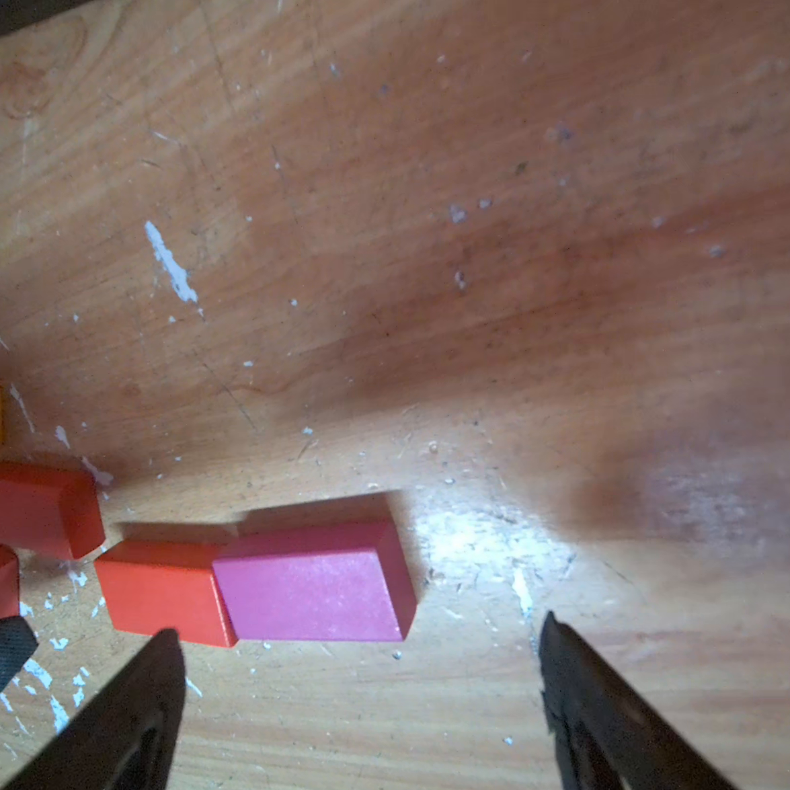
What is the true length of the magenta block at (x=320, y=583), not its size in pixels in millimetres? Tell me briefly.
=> In real life, the magenta block at (x=320, y=583) is about 63mm long.
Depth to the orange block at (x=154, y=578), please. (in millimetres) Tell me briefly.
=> The z-distance from the camera to the orange block at (x=154, y=578) is 161mm.
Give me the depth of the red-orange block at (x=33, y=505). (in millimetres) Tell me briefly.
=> The red-orange block at (x=33, y=505) appears at a camera distance of 178mm.
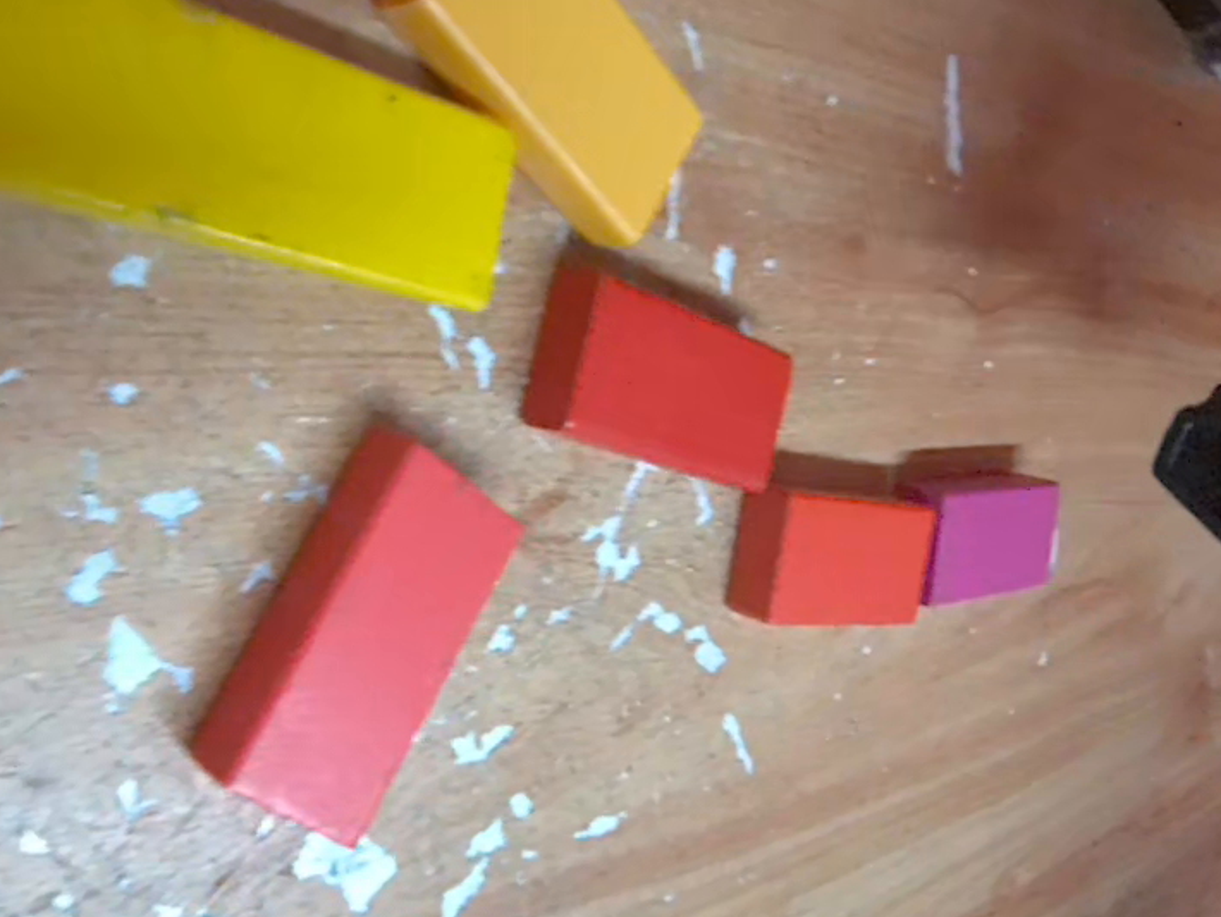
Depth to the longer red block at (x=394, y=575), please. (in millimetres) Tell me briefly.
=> The z-distance from the camera to the longer red block at (x=394, y=575) is 193mm.
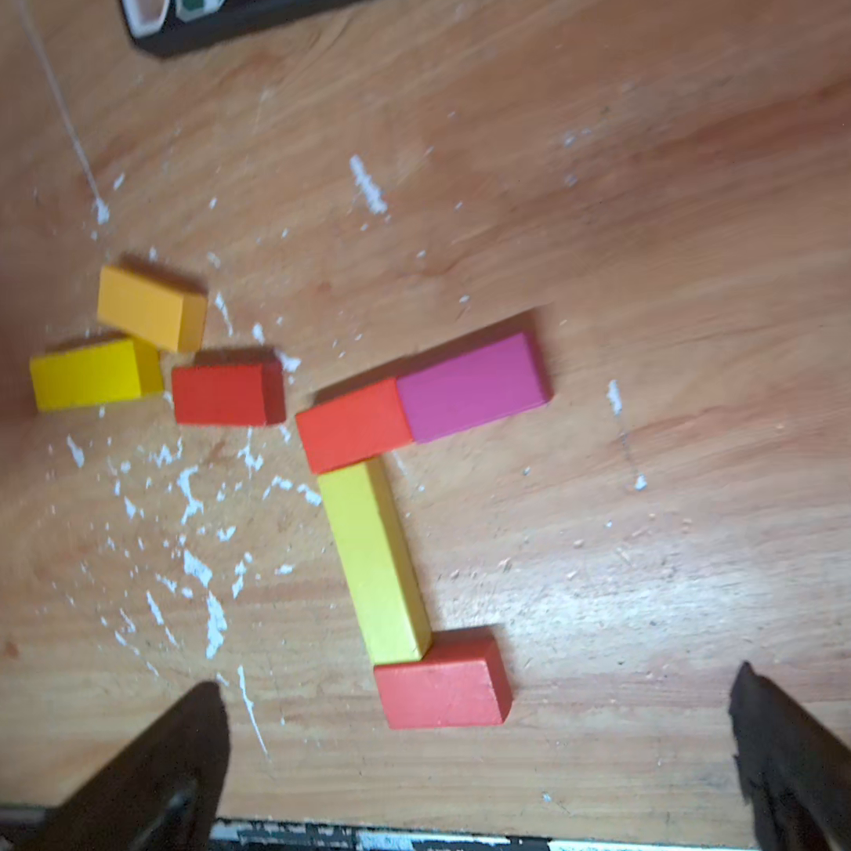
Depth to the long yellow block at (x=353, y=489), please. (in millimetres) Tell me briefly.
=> The z-distance from the camera to the long yellow block at (x=353, y=489) is 245mm.
